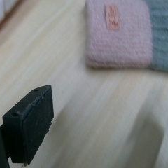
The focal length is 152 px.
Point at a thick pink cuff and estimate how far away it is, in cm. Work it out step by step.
Pixel: (118, 35)
Edge pixels: (87, 33), (151, 33)
Apparent span = 151 - 87 = 64 px
True span ≈ 5.5 cm
Depth = focal length · true span / apparent span = 152 · 5.5 / 64 = 13.1 cm
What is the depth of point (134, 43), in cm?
12.5
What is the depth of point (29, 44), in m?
0.137
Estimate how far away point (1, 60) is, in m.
0.128
